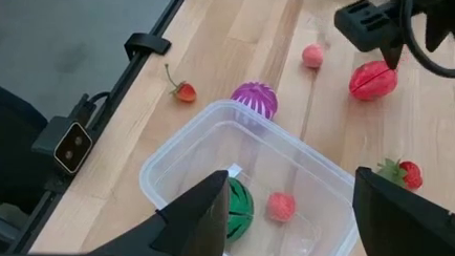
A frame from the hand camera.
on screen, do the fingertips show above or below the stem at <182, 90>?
Below.
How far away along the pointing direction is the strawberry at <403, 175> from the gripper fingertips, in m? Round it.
Approximately 0.22m.
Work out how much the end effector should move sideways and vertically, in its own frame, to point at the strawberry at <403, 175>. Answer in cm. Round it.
Right by 14cm, down by 12cm.
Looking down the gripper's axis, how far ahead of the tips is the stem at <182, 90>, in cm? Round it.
Approximately 30cm.
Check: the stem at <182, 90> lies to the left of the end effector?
Yes.
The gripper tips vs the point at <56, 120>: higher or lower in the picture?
Lower.
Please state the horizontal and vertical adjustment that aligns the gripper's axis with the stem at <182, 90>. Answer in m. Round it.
Left by 0.10m, down by 0.05m.
